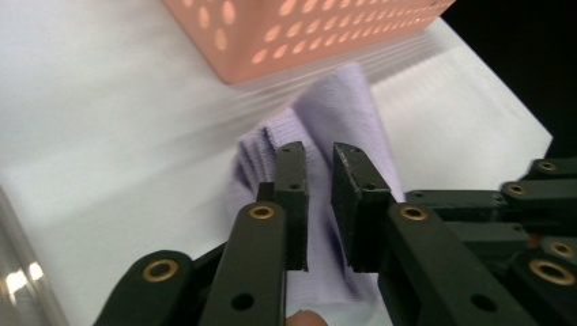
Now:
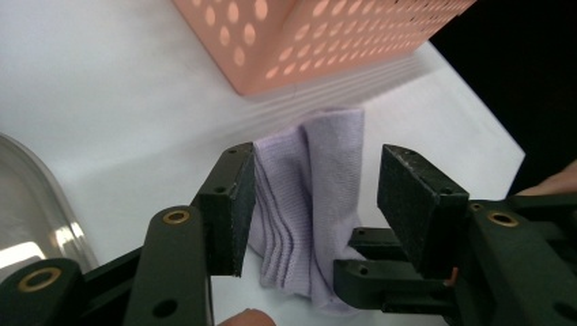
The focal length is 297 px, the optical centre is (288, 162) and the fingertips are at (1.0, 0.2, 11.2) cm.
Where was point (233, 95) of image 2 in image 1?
[219, 85]
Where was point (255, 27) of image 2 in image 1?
[234, 6]
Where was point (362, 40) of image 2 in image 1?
[363, 16]
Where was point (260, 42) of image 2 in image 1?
[241, 22]
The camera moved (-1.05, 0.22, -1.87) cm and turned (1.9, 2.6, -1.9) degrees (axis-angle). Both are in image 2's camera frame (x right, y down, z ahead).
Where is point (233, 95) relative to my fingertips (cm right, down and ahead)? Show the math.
In image 1: (219, 85)
Lens distortion: small
Corrected for the turn = (219, 85) rotated by (-1.9, -2.6, 1.9) degrees = (208, 92)
Parallax in x = 208 − 233 = -25 px
Pixels from centre = 208 − 288 = -80 px
Depth = (focal length × move right − pixels from centre × move ahead) ÷ parallax = (297 × (-1.05) − (-80) × (-1.87)) ÷ (-25) = (-311.85 − 149.6) ÷ (-25) = -461.45 ÷ (-25) = 18.5 cm
Right of the camera = (x − centre x) × depth ÷ focal length = (233 − 288) × 18.5 ÷ 297 = -3.4 cm
Down from the camera = (y − centre y) × depth ÷ focal length = (95 − 162) × 18.5 ÷ 297 = -4.2 cm
From the fingertips = (right, down, depth) − fingertips = (-3.4, -4.2, 18.5) − (1.0, 0.2, 11.2) = (-4.4, -4.4, 7.3) cm
If I closed now, would that point be between the fingertips? no
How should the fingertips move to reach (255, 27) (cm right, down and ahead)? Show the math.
In image 1: (234, 6)
Lens distortion: small
Corrected for the turn = (234, 6) rotated by (-1.9, -2.6, 1.9) degrees = (226, 15)
Parallax in x = 226 − 255 = -29 px
Pixels from centre = 226 − 288 = -62 px
Depth = (focal length × move right − pixels from centre × move ahead) ÷ parallax = (297 × (-1.05) − (-62) × (-1.87)) ÷ (-29) = (-311.85 − 115.94) ÷ (-29) = -427.79 ÷ (-29) = 14.8 cm
Right of the camera = (x − centre x) × depth ÷ focal length = (255 − 288) × 14.8 ÷ 297 = -1.6 cm
Down from the camera = (y − centre y) × depth ÷ focal length = (27 − 162) × 14.8 ÷ 297 = -6.7 cm
From the fingertips = (right, down, depth) − fingertips = (-1.6, -6.7, 14.8) − (1.0, 0.2, 11.2) = (-2.6, -6.9, 3.6) cm
If I closed now, would that point be between the fingertips? no
